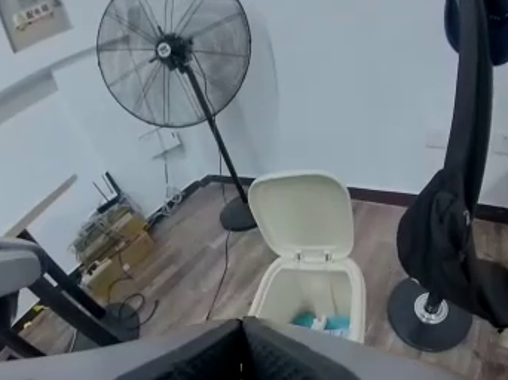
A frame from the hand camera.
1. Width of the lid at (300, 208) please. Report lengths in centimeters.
Close to 19.4 centimeters.
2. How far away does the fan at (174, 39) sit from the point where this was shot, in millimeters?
About 944 millimeters.
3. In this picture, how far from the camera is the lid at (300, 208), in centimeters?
I'd say 42.9 centimeters.
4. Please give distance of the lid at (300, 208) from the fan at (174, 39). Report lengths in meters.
It comes to 1.074 meters.
